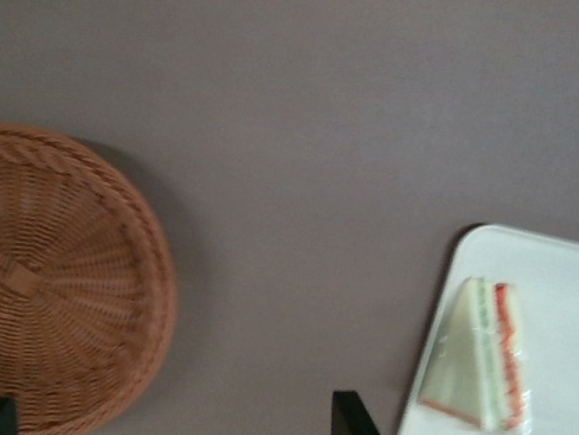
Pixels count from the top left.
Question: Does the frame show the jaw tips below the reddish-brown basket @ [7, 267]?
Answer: yes

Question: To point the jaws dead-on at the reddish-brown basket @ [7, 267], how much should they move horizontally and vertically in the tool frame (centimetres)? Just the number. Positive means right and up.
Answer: (-21.7, -5.4)

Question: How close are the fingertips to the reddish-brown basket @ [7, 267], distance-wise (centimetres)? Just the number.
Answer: 40.9

